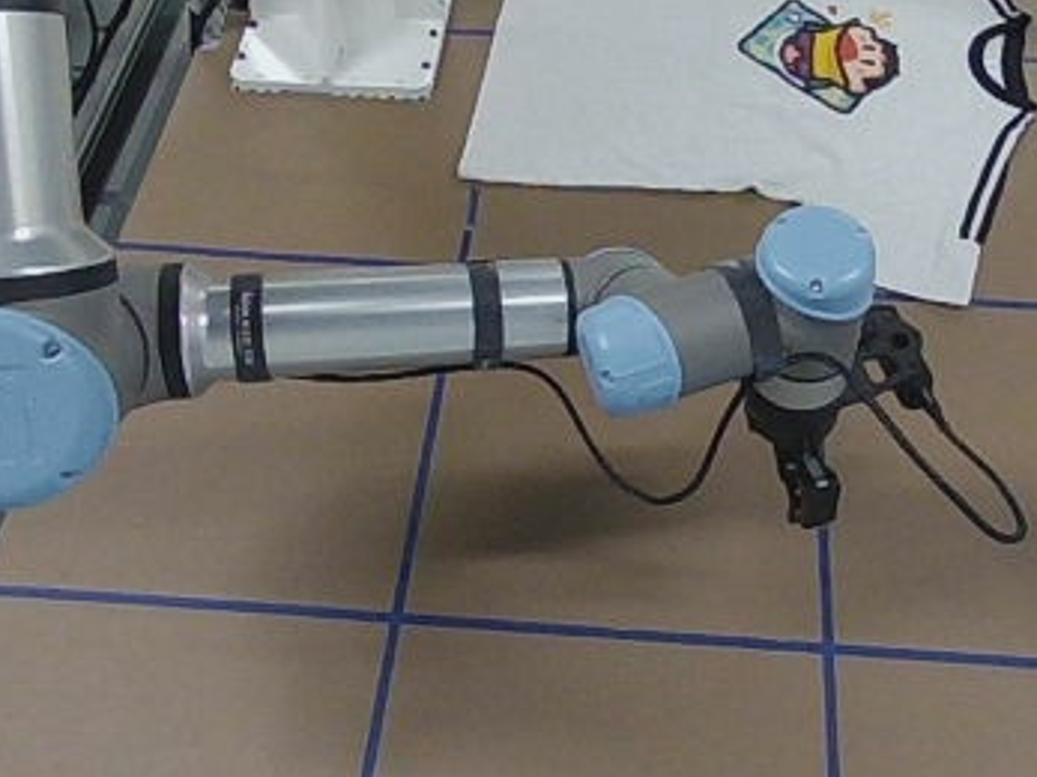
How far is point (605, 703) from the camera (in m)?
0.982
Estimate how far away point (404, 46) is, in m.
1.451
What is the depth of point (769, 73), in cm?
144.3
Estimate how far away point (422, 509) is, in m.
1.088
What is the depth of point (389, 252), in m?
1.275
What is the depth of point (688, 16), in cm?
150.6
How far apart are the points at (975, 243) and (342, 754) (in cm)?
86.7
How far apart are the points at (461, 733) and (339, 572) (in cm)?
19.4
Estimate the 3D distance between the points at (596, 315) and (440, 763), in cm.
48.2
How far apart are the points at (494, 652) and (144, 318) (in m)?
0.465
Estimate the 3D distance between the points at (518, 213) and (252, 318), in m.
0.582
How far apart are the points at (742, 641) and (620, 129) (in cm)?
65.0
